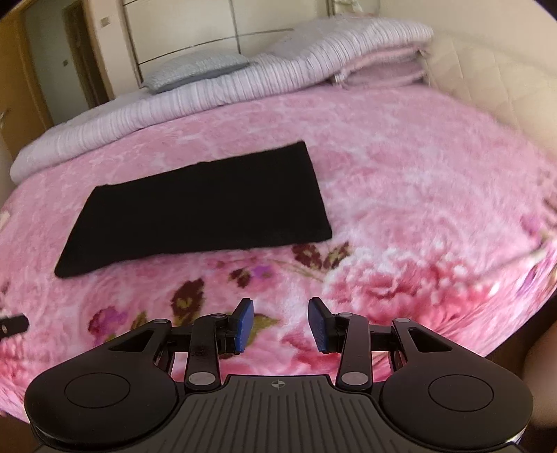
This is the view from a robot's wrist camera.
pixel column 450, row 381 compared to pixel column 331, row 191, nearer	pixel column 450, row 381
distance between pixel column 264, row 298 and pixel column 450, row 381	21.6cm
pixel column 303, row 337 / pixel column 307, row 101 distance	70.7cm
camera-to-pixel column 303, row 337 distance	22.4cm
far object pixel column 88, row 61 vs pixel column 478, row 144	pixel column 88, row 61
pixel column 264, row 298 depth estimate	25.6cm
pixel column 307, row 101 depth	70.8cm
